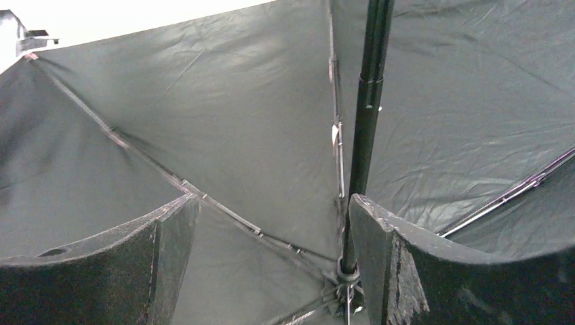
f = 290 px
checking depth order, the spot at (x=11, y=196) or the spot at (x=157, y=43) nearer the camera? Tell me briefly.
That would be the spot at (x=11, y=196).
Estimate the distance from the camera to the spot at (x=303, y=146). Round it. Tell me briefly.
Roughly 47 centimetres.
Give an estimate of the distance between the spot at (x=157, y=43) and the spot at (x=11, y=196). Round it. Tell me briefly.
Roughly 30 centimetres.
